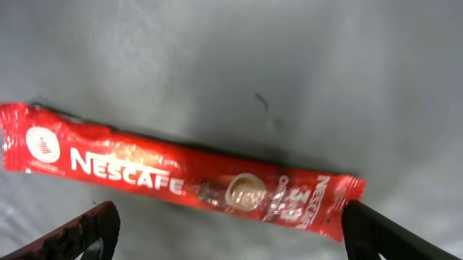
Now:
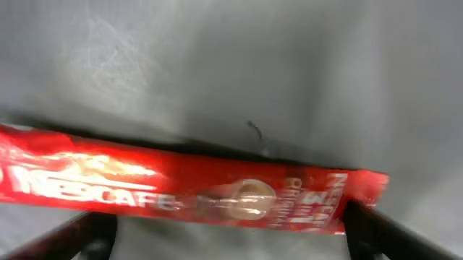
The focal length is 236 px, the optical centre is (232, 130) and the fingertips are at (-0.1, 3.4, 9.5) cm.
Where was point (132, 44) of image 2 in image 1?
[155, 22]
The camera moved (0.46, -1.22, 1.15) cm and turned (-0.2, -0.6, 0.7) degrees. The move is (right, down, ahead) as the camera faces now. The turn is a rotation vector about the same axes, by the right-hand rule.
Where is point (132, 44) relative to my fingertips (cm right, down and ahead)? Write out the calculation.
Same point in image 1: (155, 22)
Lens distortion: small
Corrected for the turn = (155, 22) rotated by (0.2, 0.6, -0.7) degrees = (156, 22)
Disparity in x = 156 − 132 = 24 px
Pixels from centre = 156 − 232 = -76 px
Depth = (focal length × move right − pixels from centre × move ahead) / disparity = (236 × 0.46 − (-76) × 1.15) / 24 = (108.56 − (-87.4)) / 24 = 195.96 / 24 = 8.2 cm
Right of the camera = (x − centre x) × depth / focal length = (132 − 232) × 8.2 / 236 = -3.5 cm
Down from the camera = (y − centre y) × depth / focal length = (44 − 130) × 8.2 / 236 = -3.0 cm
From the fingertips = (right, down, depth) − fingertips = (-3.5, -3.0, 8.2) − (-0.1, 3.4, 9.5) = (-3.4, -6.4, -1.3) cm
If I closed now, would that point be between the fingertips? no
